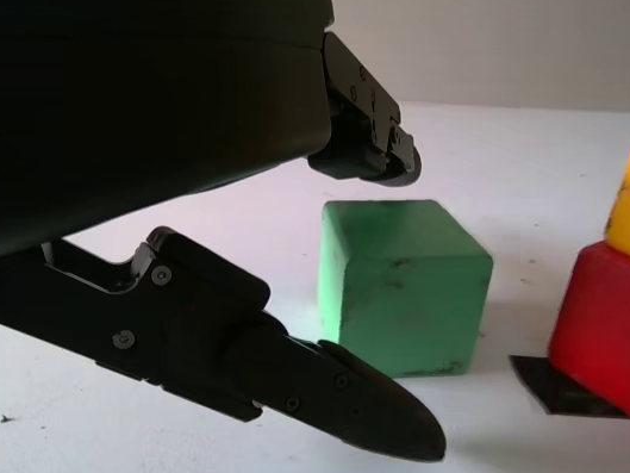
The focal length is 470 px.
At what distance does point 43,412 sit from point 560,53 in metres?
0.580

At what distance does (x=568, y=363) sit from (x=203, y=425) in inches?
4.83

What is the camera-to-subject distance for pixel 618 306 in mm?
146

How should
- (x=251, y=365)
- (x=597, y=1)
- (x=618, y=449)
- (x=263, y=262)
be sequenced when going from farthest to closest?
(x=597, y=1) → (x=263, y=262) → (x=618, y=449) → (x=251, y=365)

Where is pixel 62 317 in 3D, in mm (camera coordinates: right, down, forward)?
(-42, 14, 75)

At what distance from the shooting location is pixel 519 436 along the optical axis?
0.141 m

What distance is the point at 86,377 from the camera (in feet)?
0.499

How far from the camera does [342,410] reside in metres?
0.094

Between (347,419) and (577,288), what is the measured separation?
10.1cm

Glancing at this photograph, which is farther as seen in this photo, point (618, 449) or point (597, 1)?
point (597, 1)

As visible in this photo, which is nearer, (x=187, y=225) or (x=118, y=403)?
(x=118, y=403)

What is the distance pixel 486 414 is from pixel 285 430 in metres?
0.064

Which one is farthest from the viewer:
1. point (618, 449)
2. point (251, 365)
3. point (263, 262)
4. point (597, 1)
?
point (597, 1)

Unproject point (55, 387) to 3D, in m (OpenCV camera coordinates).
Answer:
(-0.086, 0.050, 0.147)

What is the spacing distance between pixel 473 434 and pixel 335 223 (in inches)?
3.14

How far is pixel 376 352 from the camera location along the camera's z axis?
6.11 inches

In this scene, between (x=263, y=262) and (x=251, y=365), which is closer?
(x=251, y=365)

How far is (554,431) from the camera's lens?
0.142 m

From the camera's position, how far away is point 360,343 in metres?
0.153

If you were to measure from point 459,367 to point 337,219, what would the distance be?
66 millimetres

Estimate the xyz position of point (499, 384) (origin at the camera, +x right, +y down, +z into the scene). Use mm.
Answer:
(62, 50, 159)

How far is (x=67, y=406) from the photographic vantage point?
0.141m

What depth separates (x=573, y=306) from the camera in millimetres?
157
